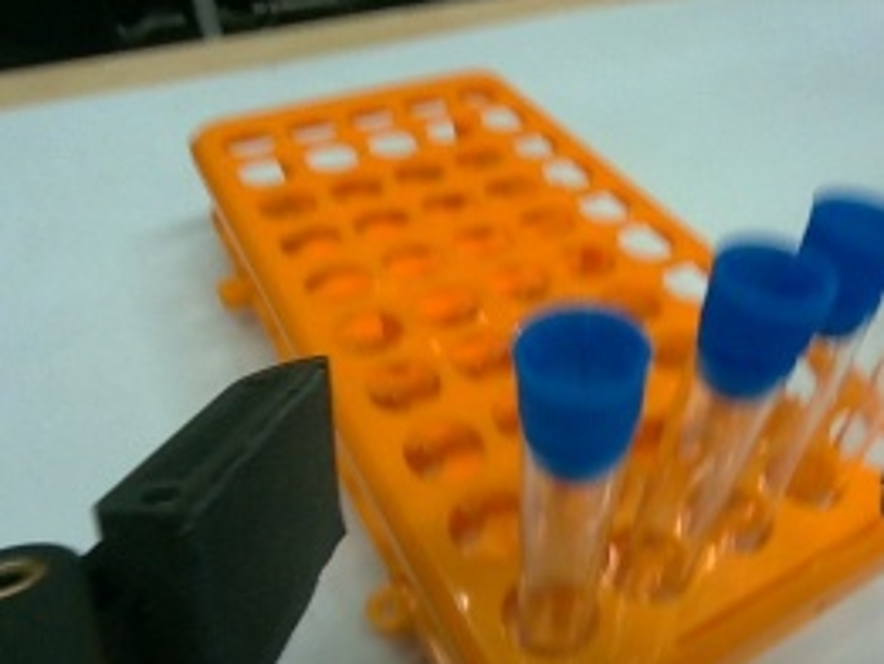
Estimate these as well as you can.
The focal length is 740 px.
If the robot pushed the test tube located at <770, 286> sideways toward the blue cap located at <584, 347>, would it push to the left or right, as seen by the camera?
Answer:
Left.
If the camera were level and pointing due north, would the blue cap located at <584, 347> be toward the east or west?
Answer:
East.
